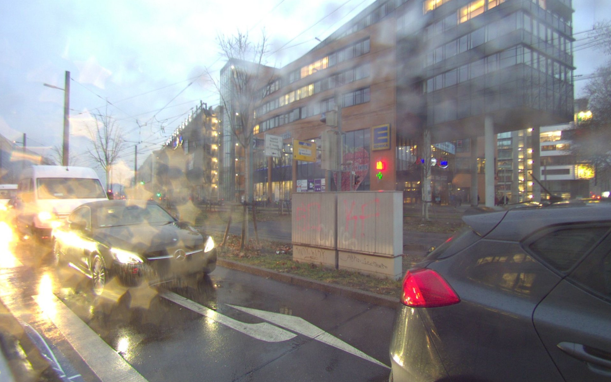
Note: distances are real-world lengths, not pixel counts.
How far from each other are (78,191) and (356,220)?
33.1ft

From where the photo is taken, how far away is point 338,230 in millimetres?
6079

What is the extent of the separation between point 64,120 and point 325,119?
2055cm

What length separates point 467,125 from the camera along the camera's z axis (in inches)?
1488

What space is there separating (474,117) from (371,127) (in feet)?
37.9

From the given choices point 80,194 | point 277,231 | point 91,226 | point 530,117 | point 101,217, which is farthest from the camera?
point 530,117

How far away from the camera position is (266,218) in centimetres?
2483

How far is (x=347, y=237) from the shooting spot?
583 cm

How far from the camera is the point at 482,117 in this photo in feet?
111

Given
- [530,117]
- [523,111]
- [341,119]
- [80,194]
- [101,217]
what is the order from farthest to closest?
1. [530,117]
2. [523,111]
3. [80,194]
4. [341,119]
5. [101,217]

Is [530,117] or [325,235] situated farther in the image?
[530,117]

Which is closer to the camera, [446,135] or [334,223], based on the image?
[334,223]

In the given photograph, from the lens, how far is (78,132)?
2038 cm

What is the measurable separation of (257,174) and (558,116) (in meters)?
46.1

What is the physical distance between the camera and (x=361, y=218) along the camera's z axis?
568 cm

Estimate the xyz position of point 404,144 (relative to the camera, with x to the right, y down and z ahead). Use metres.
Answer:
(15.62, -7.12, 50.52)

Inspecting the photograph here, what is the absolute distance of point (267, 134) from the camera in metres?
30.0

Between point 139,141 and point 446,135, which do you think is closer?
point 139,141

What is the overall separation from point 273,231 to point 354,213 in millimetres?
10355

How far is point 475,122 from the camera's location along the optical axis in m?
36.3

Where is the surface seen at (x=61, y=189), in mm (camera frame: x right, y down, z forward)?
(-8237, -50, 10691)

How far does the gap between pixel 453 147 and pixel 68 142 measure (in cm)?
6405

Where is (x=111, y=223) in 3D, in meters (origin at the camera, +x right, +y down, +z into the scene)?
(-3.95, 0.64, 6.47)
